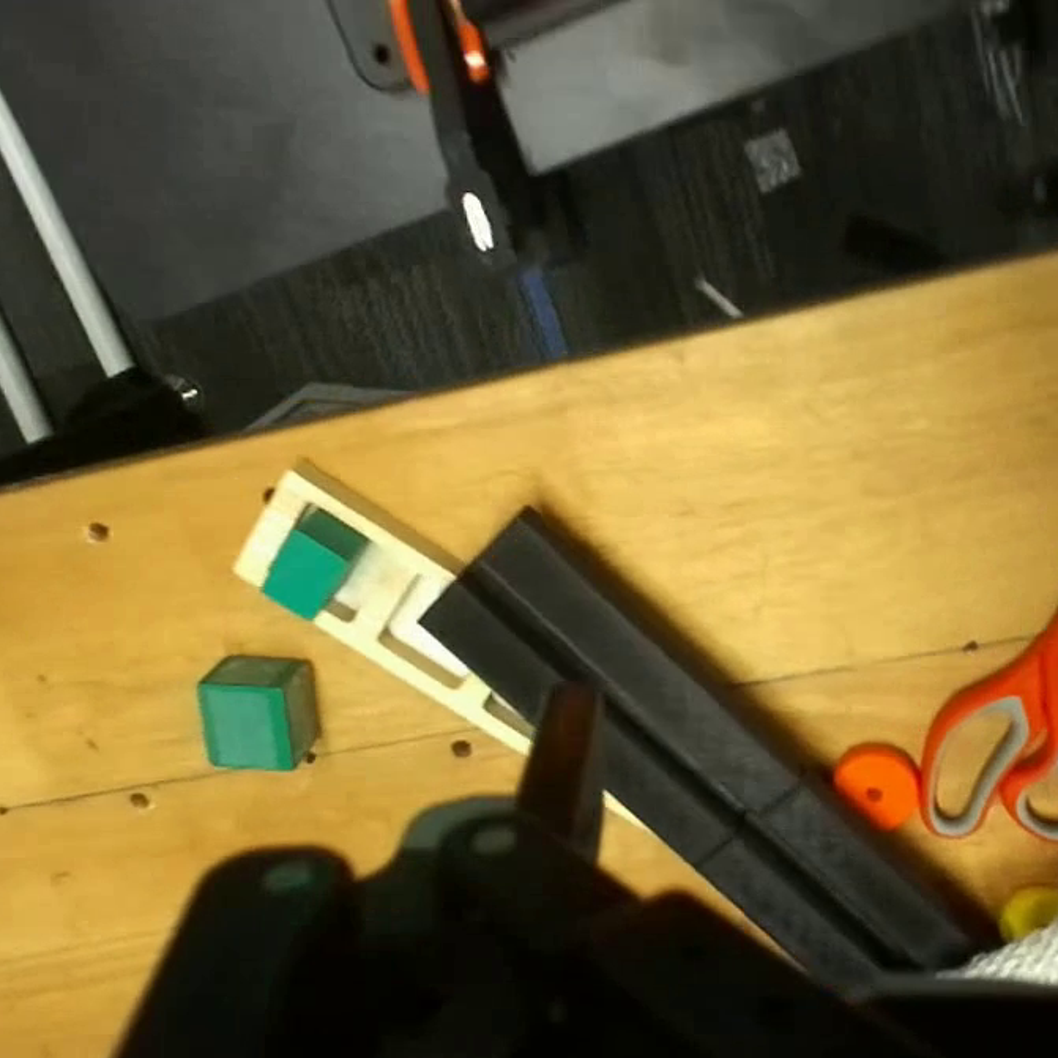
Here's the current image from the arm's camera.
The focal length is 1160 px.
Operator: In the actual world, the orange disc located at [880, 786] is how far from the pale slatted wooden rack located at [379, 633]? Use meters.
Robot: roughly 0.224 m
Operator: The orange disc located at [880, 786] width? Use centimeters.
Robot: roughly 3.6 cm
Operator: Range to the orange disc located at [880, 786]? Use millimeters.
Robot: roughly 495 mm
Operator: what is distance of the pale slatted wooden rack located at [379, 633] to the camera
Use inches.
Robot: roughly 19.5 in
